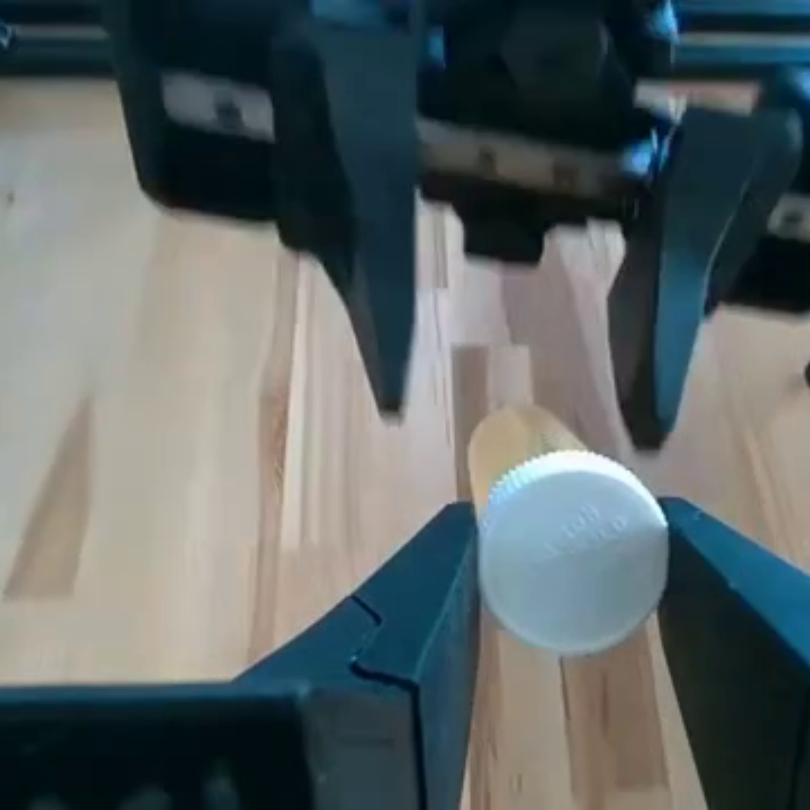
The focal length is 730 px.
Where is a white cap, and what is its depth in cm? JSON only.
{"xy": [570, 518], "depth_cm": 9.4}
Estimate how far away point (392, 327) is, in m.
0.134
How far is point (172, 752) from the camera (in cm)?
3.5
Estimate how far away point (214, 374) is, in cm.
39.3
